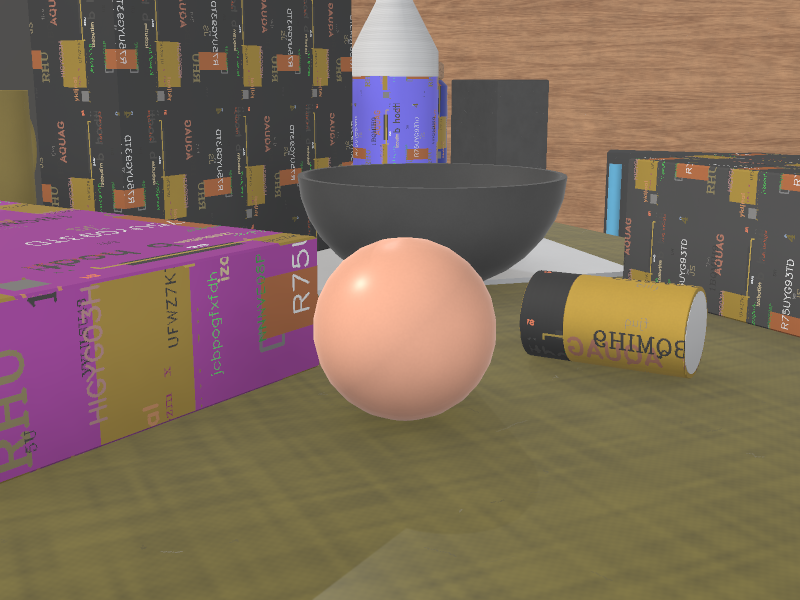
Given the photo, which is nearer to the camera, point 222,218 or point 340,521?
point 340,521

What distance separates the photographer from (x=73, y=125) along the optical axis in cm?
46.5

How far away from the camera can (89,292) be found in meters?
0.277

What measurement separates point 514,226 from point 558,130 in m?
3.677

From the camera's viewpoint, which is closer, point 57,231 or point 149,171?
point 57,231

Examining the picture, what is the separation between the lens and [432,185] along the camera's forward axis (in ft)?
1.899

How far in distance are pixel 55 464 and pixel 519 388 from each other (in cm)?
15.3

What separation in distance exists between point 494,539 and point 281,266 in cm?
14.5

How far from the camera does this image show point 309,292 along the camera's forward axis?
0.358 meters

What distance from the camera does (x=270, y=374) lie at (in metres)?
0.345

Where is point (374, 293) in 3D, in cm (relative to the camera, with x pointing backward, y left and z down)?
(-28.4, 0.7, -0.2)

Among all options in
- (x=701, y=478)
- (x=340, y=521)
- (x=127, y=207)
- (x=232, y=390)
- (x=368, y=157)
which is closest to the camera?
(x=340, y=521)

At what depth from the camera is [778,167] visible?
43.8 centimetres

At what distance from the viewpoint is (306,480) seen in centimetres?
26.4

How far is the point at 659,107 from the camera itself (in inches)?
151.73

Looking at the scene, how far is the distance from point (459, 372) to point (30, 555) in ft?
0.412

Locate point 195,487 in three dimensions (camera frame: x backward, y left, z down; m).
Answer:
(-0.259, 0.053, 0.049)
